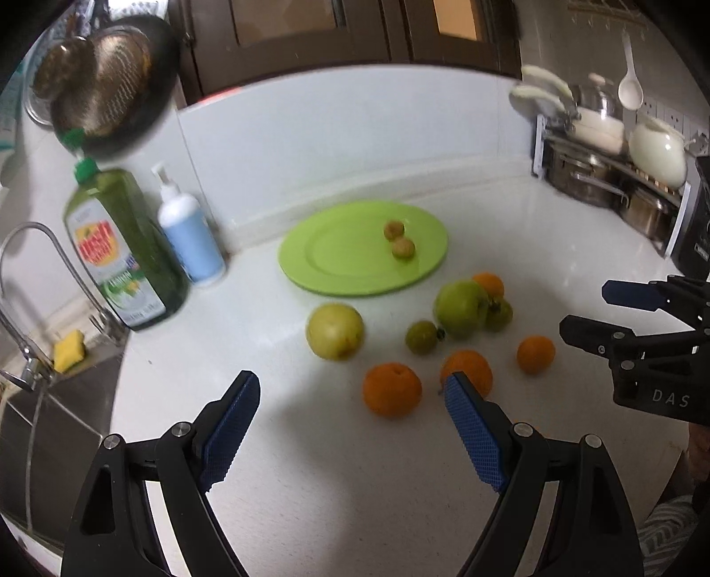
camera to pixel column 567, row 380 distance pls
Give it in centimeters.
17.5cm
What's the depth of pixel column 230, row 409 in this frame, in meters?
0.081m
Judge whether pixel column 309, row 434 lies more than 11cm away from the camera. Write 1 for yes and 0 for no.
1
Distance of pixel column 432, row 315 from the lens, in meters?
0.257m
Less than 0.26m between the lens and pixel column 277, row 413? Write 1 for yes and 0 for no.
1
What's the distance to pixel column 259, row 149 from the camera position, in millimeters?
339mm
